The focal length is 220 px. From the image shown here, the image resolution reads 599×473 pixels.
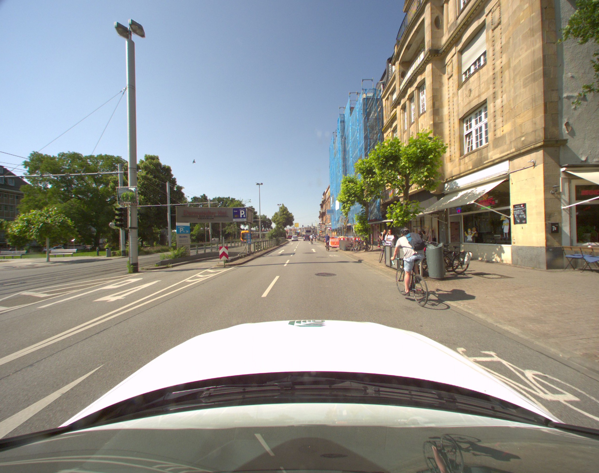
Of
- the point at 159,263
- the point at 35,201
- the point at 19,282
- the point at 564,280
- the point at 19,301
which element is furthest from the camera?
the point at 35,201

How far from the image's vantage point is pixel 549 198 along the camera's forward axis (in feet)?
25.1

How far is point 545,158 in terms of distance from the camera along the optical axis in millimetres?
7686

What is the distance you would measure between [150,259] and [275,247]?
14.7 m

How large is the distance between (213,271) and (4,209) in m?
85.9

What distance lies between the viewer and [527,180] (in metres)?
8.15

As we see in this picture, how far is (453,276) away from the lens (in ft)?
23.8

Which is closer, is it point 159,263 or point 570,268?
point 570,268

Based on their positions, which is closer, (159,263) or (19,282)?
(19,282)

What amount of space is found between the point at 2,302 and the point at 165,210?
3185cm

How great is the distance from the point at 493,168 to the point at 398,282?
22.9 ft

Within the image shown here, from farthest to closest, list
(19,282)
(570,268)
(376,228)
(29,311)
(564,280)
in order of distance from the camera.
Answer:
(376,228) → (19,282) → (570,268) → (564,280) → (29,311)

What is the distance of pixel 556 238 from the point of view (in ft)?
25.1

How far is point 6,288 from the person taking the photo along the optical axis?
9.31 m

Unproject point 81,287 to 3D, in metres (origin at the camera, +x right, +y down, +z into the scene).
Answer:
(-8.36, 1.94, 8.44)

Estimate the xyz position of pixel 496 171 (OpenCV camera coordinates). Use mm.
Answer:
(8103, -2619, 9403)

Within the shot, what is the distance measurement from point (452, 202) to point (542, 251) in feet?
13.1

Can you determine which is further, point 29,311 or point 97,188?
point 97,188

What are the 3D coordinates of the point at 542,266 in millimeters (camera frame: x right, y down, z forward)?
(8218, 1074, 7706)

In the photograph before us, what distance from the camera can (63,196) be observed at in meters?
40.0

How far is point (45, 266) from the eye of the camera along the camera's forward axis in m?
18.5

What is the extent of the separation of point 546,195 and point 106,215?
2231 inches

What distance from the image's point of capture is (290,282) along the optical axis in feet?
24.1
